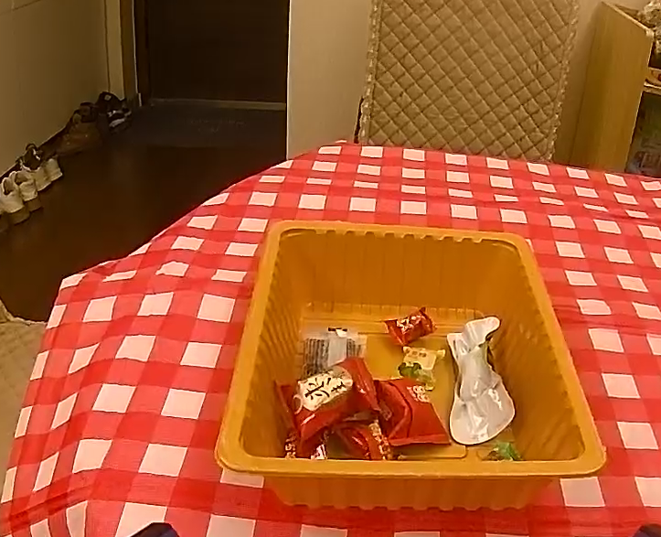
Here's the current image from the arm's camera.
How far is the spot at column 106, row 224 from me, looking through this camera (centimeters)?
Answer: 236.3 centimeters.
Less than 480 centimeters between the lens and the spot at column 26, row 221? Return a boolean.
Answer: True
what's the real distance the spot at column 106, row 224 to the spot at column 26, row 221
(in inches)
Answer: 13.6 inches.
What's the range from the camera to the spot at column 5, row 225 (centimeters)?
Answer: 232.6 centimeters.
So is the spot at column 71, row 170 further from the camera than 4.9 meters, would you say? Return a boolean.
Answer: False
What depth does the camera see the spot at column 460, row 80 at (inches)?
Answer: 56.0 inches.
